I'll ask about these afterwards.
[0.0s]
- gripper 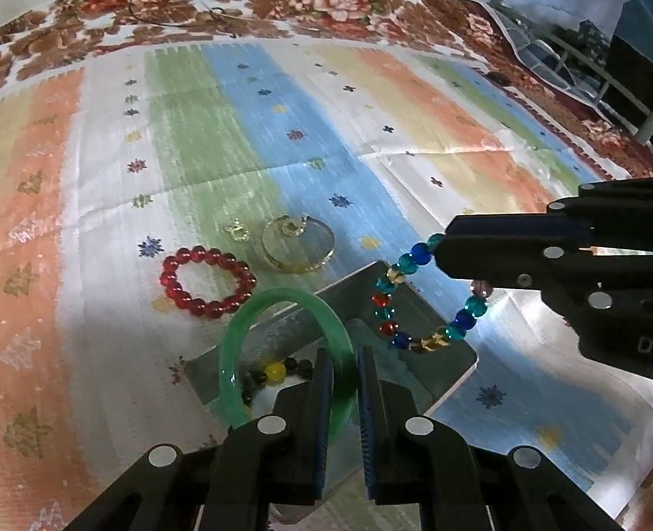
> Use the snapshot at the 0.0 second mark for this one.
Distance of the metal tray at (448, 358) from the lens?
~204 mm
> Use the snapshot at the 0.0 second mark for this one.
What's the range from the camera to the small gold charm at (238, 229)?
~309 mm
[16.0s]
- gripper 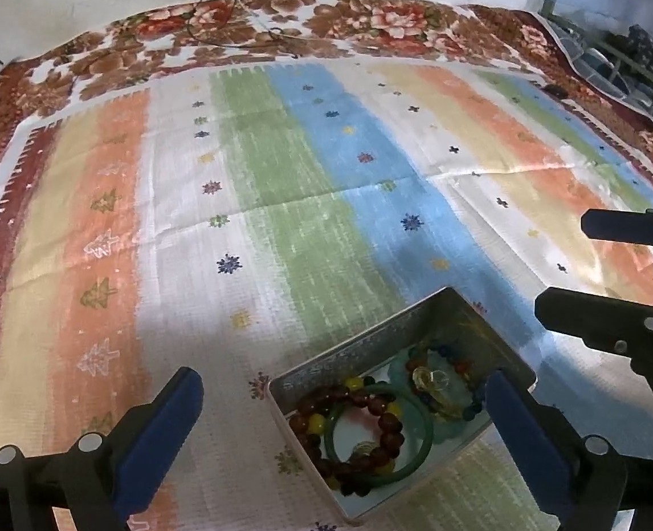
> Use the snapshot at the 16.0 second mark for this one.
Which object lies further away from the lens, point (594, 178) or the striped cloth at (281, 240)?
point (594, 178)
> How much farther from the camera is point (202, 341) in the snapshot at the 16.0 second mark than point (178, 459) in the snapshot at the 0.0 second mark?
199 mm
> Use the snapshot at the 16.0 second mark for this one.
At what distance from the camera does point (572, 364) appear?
~247 mm
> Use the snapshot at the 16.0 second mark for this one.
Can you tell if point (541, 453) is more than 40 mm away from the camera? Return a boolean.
true
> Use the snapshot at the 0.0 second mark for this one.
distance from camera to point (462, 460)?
~63 mm
